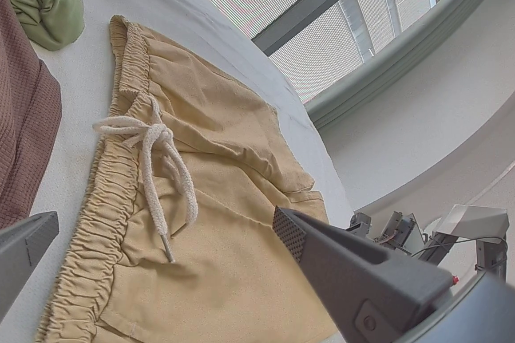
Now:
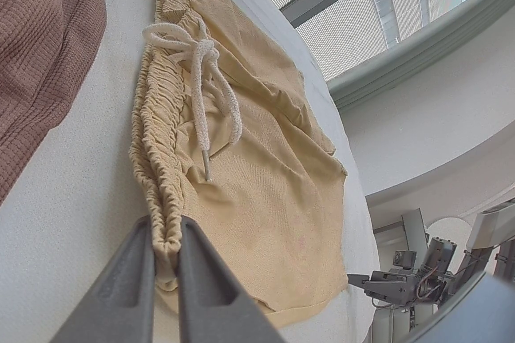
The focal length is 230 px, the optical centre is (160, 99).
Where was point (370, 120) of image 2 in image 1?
[352, 135]
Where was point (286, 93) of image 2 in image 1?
[251, 149]
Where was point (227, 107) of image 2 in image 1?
[182, 188]
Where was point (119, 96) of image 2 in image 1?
[76, 190]
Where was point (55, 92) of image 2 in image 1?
[11, 207]
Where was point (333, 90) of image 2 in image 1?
[313, 111]
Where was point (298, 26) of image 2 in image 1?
[273, 52]
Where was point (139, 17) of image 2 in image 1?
[96, 97]
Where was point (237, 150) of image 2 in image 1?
[201, 220]
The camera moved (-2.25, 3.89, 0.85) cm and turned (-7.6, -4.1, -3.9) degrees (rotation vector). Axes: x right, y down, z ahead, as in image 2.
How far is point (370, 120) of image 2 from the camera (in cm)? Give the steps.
Same point in image 1: (352, 135)
Lens distortion: too large to triangulate
Estimated depth ≈ 152.9 cm
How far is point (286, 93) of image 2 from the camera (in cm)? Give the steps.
Same point in image 1: (251, 149)
Lens distortion: too large to triangulate
Estimated depth ≈ 24.3 cm
